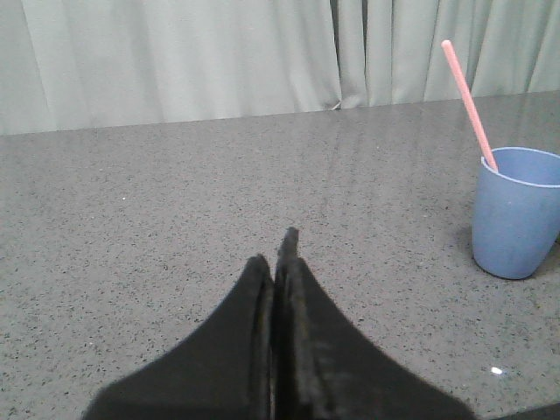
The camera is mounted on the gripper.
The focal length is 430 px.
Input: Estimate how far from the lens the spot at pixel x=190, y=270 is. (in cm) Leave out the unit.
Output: 42
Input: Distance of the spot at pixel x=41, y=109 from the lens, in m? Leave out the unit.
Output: 0.74
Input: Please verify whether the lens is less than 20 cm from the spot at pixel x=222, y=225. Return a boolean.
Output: False
